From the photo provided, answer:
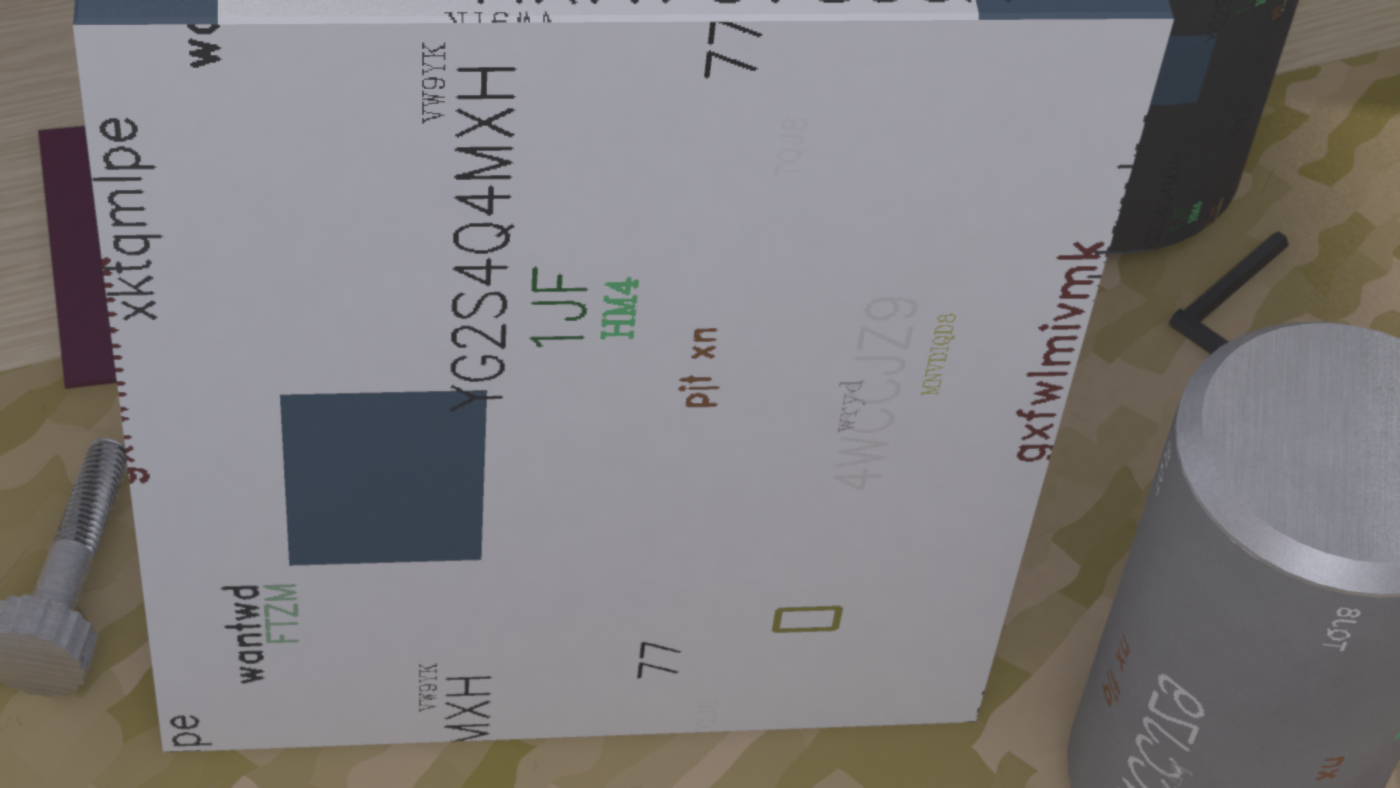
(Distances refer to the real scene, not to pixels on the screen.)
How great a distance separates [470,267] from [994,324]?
3.89 inches

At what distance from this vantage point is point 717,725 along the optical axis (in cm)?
60.9

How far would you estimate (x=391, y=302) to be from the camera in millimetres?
493

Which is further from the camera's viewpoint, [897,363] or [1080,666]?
[1080,666]

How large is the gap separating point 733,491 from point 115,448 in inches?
6.41

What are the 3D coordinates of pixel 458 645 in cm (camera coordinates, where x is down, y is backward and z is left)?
(5.2, -57.6, 5.0)

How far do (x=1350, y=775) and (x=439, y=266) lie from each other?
8.33 inches

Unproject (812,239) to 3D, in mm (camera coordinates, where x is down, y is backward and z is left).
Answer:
(-27, -491, -20)

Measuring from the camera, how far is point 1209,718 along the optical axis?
1.782ft

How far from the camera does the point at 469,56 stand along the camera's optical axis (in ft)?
1.473

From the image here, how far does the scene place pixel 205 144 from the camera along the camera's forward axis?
458 millimetres

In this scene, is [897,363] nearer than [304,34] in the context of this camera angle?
No

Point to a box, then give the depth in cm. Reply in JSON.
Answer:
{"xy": [594, 349], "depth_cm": 50.8}

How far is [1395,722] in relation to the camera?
1.780 feet

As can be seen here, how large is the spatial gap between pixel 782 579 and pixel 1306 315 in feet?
0.669

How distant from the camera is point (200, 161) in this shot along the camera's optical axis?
0.461 metres

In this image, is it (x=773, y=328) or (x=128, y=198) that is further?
(x=773, y=328)

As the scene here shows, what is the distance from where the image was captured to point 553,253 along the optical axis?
19.17 inches
